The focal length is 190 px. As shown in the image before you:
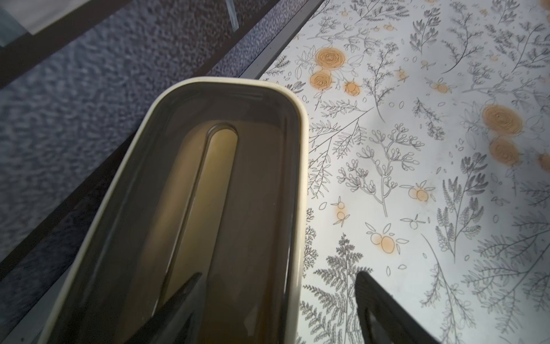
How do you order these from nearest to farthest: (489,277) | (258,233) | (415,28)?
1. (258,233)
2. (489,277)
3. (415,28)

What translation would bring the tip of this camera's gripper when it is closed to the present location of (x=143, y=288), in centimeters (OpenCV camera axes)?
(-7.0, 0.7, 0.5)

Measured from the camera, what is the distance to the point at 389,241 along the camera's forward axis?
0.549 feet

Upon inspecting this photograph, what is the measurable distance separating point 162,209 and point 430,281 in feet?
0.67

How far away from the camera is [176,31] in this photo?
180 mm

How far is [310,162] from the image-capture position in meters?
0.20

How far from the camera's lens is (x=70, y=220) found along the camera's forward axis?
16.8cm

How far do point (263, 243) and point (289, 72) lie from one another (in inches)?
8.45

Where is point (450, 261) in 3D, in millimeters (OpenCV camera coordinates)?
(143, 70, 160)

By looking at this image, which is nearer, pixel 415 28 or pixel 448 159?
pixel 448 159

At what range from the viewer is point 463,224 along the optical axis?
0.562ft

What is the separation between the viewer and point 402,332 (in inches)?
2.41

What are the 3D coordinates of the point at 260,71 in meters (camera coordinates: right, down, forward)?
(-0.023, -0.128, 0.267)

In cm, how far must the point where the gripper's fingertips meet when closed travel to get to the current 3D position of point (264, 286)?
0.7

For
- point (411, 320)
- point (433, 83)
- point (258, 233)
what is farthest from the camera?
point (433, 83)

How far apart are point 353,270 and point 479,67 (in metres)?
0.29

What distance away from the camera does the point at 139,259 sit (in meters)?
0.10

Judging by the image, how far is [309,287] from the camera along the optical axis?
0.15m

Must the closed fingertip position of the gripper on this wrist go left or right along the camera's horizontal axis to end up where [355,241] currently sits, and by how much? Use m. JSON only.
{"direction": "right", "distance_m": 0.067}

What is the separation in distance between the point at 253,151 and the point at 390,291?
5.82 inches

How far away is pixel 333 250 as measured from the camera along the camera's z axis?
16.6 cm

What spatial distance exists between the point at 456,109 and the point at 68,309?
1.163 ft

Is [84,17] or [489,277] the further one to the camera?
[489,277]

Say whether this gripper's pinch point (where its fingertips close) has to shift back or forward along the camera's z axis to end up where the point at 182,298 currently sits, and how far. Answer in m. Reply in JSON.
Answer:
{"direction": "back", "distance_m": 0.020}

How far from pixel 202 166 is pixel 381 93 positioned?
0.22 meters

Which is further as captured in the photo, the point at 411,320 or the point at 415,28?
the point at 415,28

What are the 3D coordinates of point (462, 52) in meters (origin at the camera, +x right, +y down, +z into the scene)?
(0.246, -0.148, 0.258)
